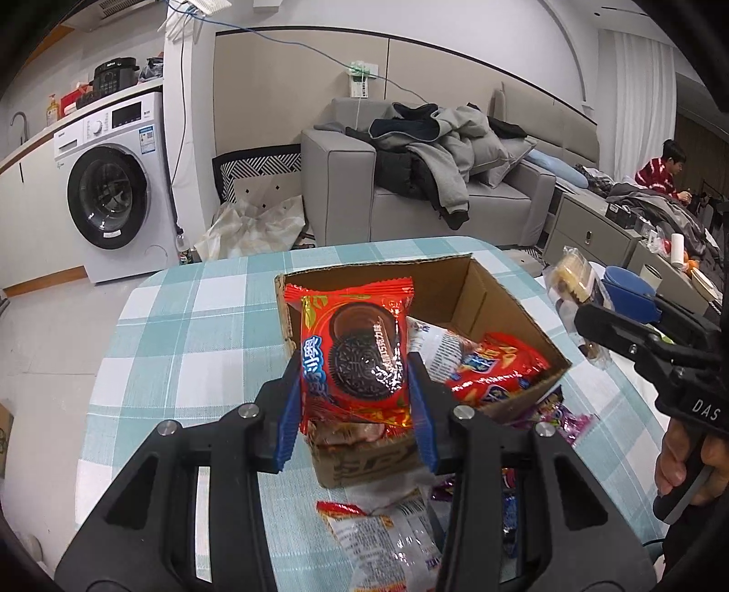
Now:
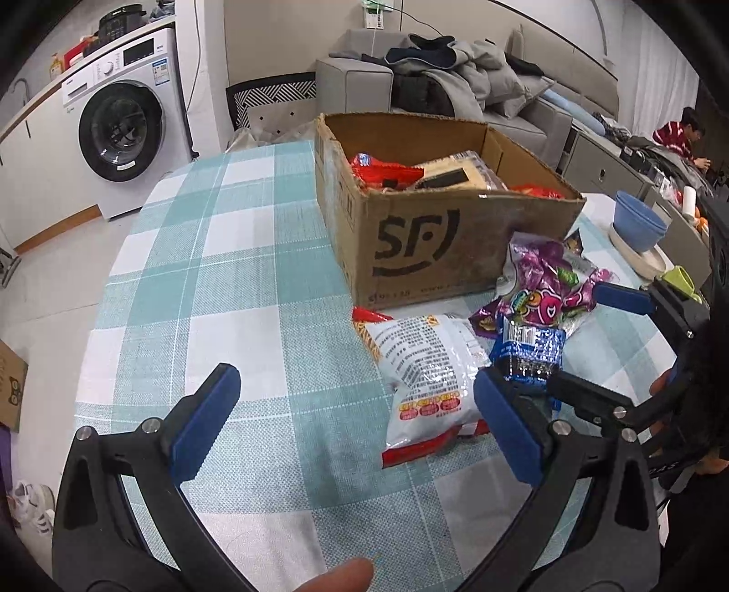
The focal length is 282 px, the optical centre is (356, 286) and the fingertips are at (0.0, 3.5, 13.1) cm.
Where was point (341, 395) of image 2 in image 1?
[311, 559]
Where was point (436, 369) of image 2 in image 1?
[386, 568]
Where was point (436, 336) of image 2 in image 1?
[389, 540]
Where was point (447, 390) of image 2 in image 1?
[395, 582]
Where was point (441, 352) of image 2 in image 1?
[392, 555]
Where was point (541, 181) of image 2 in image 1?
[526, 333]
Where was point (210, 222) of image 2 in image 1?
[181, 361]
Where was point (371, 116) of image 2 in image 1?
[338, 271]
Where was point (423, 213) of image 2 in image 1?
[379, 454]
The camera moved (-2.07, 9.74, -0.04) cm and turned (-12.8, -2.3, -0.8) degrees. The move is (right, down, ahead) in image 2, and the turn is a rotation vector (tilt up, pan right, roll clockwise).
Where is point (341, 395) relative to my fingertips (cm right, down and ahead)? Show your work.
Same point in image 1: (311, 559)
Lens distortion: too large to triangulate
Depth by eye: about 17.5 cm
Right of the camera: about -1.0 cm
Down from the camera: about 7.2 cm
Offset = (right, down, depth) - fingertips = (-1.0, 7.2, 17.5) - (0.0, 3.5, 13.1) = (-1.0, 3.7, 4.4) cm
Is that point where the fingertips would close? no
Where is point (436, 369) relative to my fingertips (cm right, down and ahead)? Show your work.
Same point in image 1: (386, 568)
Lens distortion: too large to triangulate
Depth by eye: about 14.1 cm
Right of the camera: about 4.2 cm
Down from the camera: about 4.4 cm
Offset = (right, down, depth) - fingertips = (4.2, 4.4, 14.1) - (0.0, 3.5, 13.1) = (4.2, 0.9, 1.0) cm
Is that point where the fingertips would close? maybe
